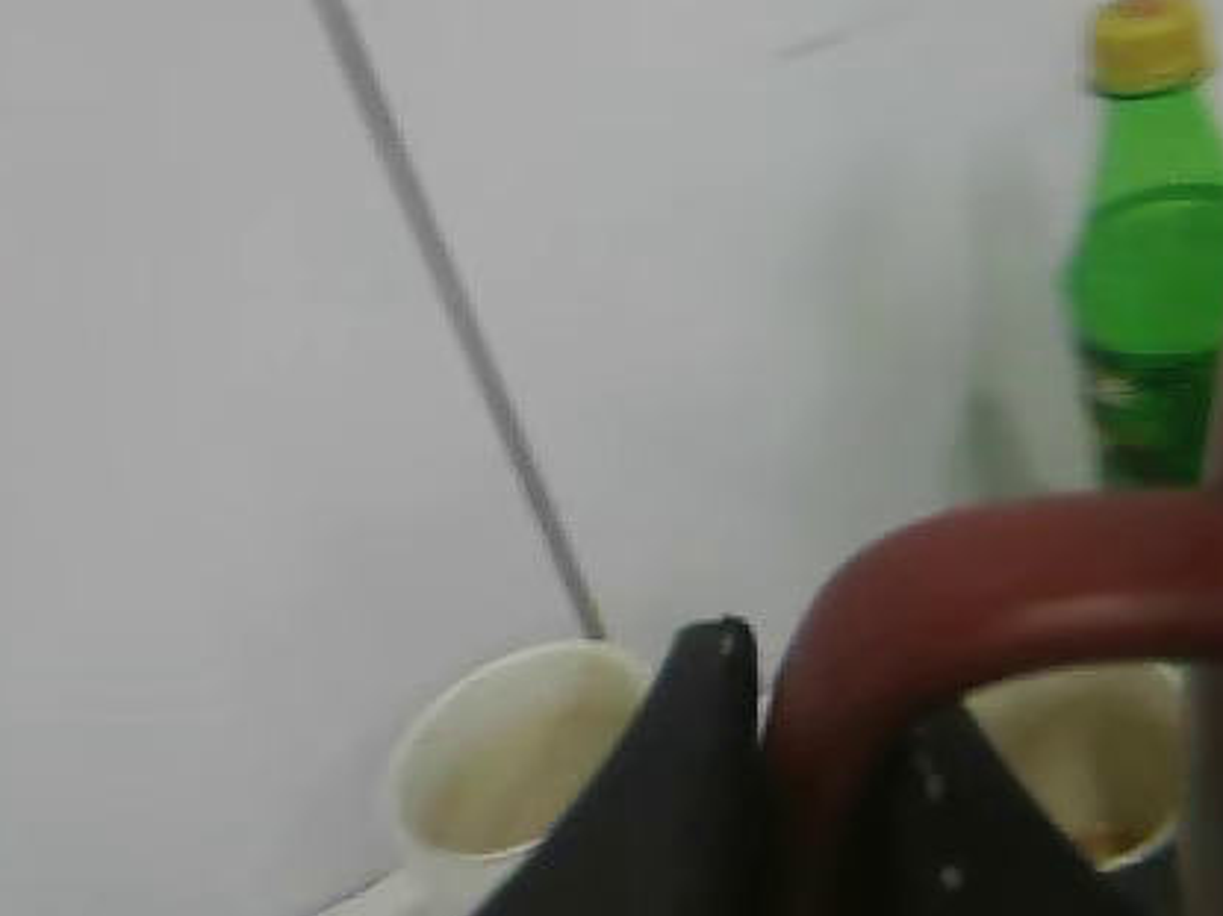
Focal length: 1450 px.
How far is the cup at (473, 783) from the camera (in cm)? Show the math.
Physical size ≈ 8.2 cm
Edge pixels: (402, 868), (593, 644)
Size in pixels = √((593 − 402)² + (868 − 644)²) = 294 px
Depth = focal length × physical size ÷ size in pixels = 1450 × 8.2 ÷ 294 = 40.4 cm
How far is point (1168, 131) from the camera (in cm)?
36.6
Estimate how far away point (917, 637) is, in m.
0.085
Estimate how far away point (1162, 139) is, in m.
0.367
